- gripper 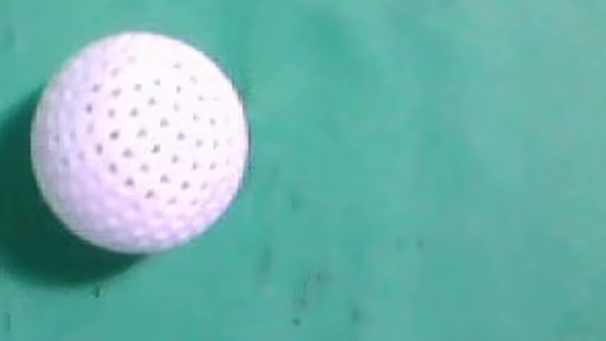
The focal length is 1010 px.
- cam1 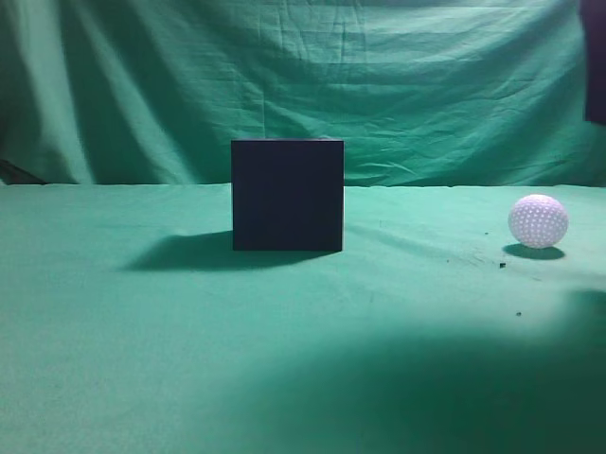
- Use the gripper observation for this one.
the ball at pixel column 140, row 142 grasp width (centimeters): 4.0
